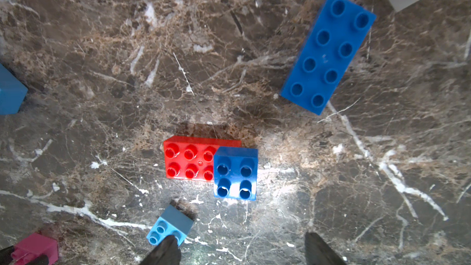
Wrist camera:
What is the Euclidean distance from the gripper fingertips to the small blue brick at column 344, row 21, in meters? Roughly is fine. About 0.14 m.
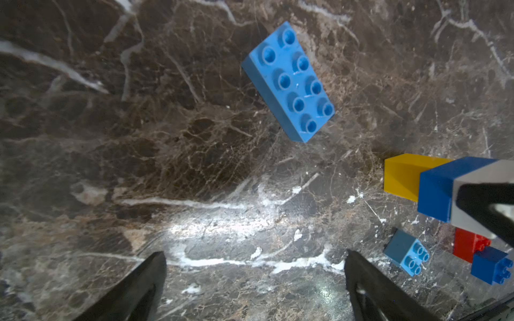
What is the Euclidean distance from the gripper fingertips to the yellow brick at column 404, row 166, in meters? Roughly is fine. About 0.16 m.
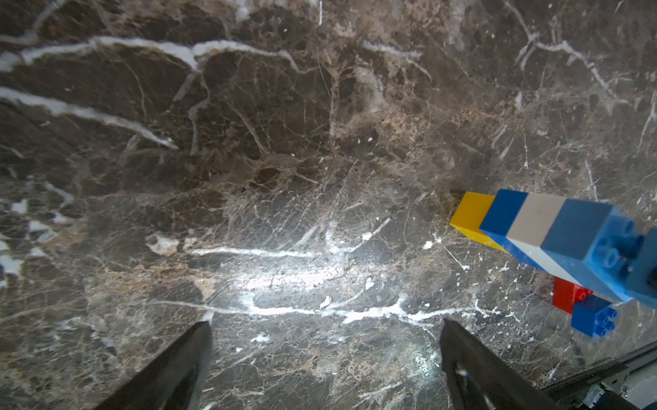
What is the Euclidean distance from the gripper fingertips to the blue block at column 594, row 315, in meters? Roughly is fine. About 0.34 m.
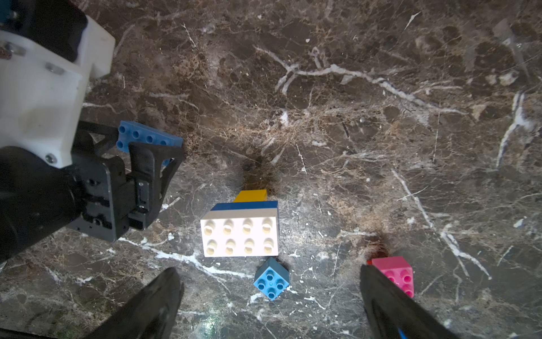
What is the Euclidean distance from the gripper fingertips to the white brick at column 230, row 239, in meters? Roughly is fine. About 0.07 m.
